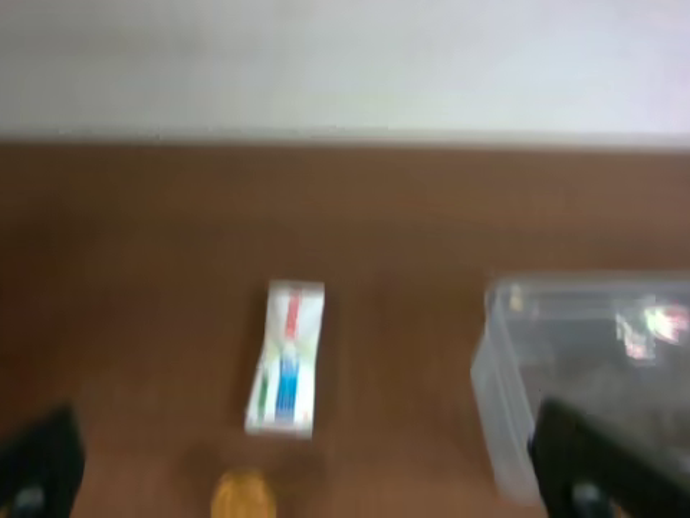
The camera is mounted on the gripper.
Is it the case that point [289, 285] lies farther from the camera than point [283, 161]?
No
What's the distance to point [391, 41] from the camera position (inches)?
20.7
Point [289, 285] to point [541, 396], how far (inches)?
9.5
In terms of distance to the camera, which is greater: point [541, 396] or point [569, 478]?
point [541, 396]
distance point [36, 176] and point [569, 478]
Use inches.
25.4
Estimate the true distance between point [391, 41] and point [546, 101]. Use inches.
8.3
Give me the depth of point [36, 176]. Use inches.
21.7
